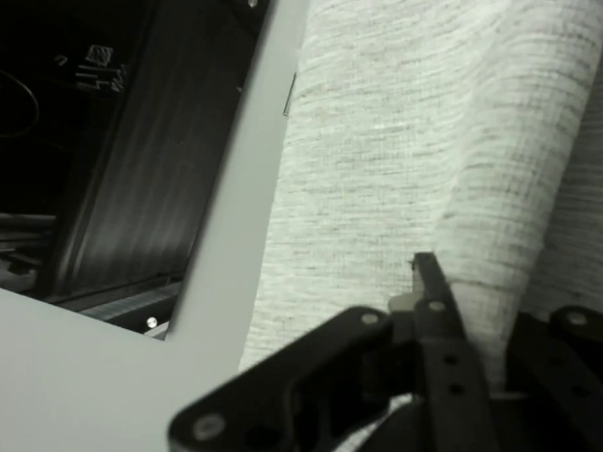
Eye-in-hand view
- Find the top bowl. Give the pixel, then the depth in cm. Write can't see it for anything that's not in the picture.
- can't see it
